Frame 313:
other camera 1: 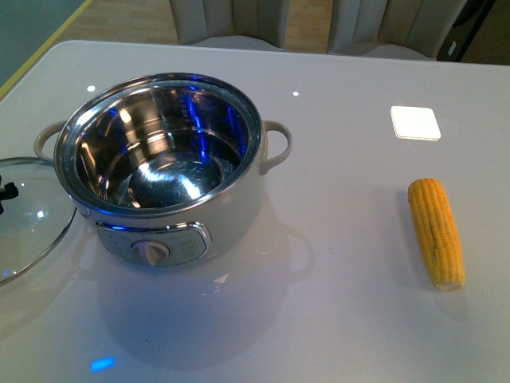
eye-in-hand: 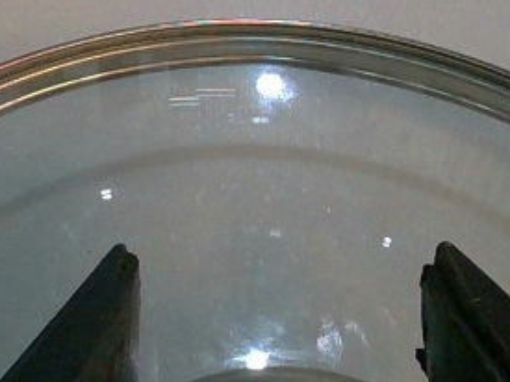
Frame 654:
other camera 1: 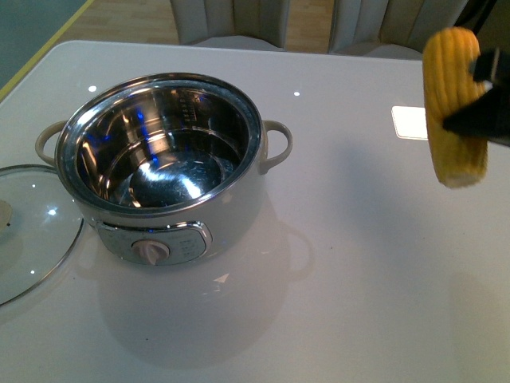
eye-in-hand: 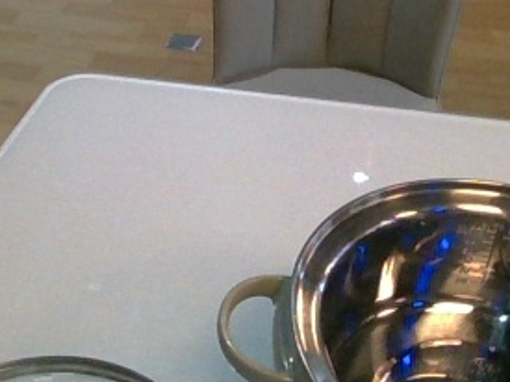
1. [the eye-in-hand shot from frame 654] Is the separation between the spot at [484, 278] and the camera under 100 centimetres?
Yes.
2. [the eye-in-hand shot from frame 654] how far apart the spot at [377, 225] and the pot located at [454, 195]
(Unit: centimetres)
5.4 centimetres.
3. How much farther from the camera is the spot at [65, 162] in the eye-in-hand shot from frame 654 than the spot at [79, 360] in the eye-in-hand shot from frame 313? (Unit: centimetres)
65.4 centimetres.
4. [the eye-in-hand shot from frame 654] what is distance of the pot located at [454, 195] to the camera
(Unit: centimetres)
46.4 centimetres.
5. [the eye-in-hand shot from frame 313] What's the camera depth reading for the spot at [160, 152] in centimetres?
17.8 centimetres.
